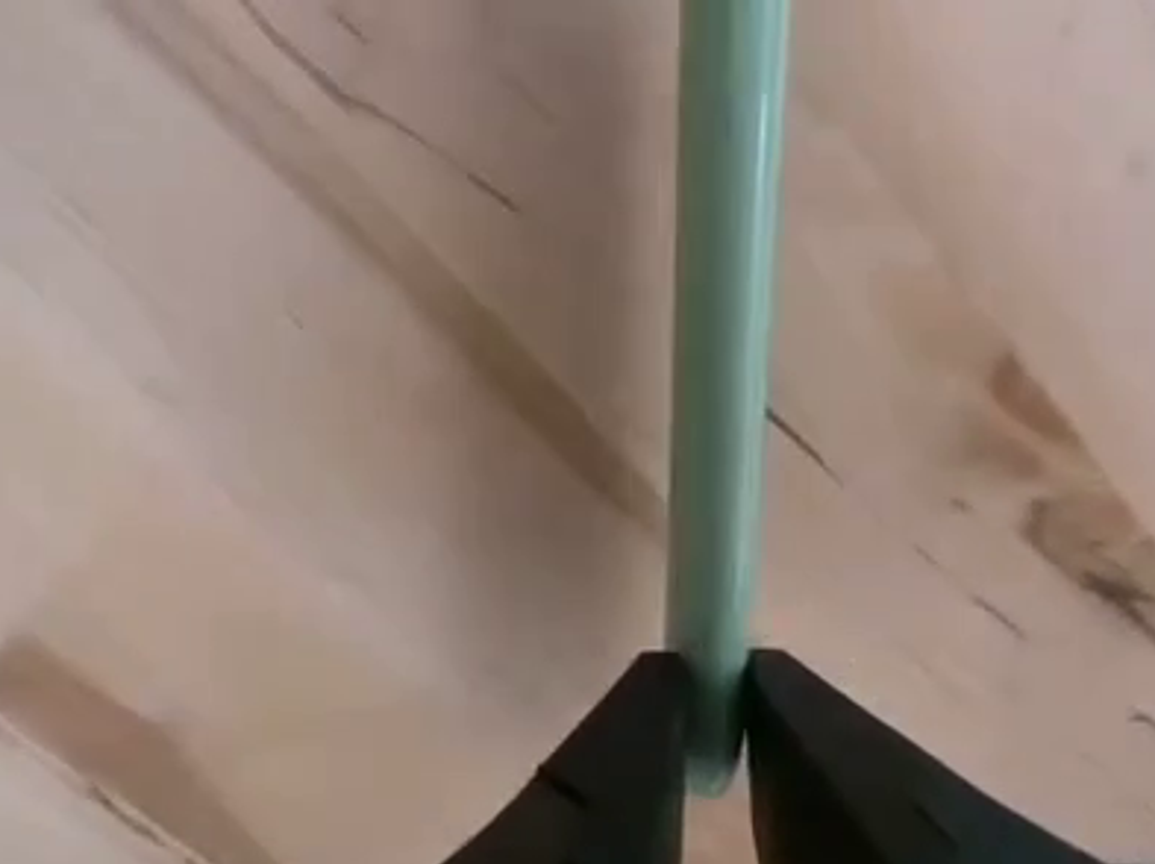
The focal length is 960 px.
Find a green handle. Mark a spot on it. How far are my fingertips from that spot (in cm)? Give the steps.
Where the fingertips would meet: at (718, 691), depth: about 10.9 cm
Green handle: at (721, 401), depth: about 10.3 cm
Ahead = object depth - fingertip depth = 10.3 - 10.9 = -0.6 cm
Right of the fingertips: about 0.0 cm
Down from the fingertips: about -3.2 cm
Straight-line distance = sqrt(ahead^2 + right^2 + down^2) = sqrt((-0.6)^2 + 0.0^2 + (-3.2)^2) = 3.3 cm
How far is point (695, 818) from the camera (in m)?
0.14
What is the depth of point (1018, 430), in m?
0.12
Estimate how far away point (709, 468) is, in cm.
10.4
